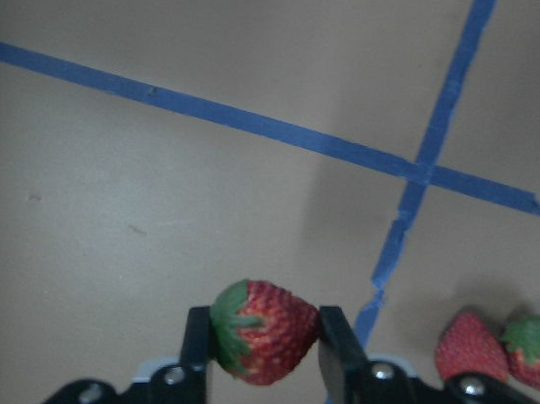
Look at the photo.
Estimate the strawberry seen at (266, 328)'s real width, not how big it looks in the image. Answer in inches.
1.2 inches
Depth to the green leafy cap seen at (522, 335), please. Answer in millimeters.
206 millimeters
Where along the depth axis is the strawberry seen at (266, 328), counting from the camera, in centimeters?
13.2 centimeters
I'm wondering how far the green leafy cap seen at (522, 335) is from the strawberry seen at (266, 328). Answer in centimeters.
14.7 centimeters
